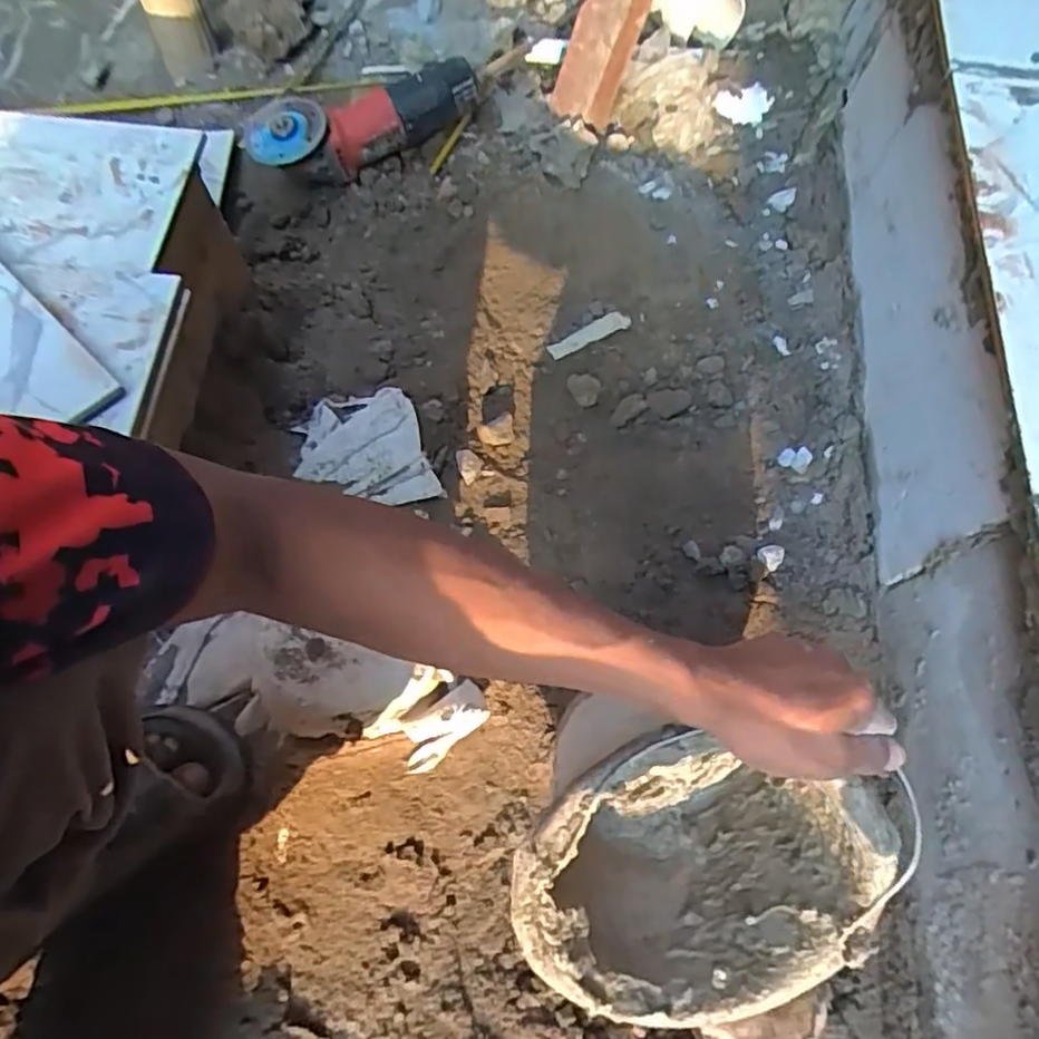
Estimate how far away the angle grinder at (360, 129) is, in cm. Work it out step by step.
Opposite edges: (246, 151), (479, 96)
Actual size: about 27.2 cm
Apparent size = sqrt((479 - 246)^2 + (151 - 96)^2) = 239 px
Focal length: about 700 px
Depth = focal length * actual size / apparent size = 700 * 27.2 / 239 = 79.7 cm
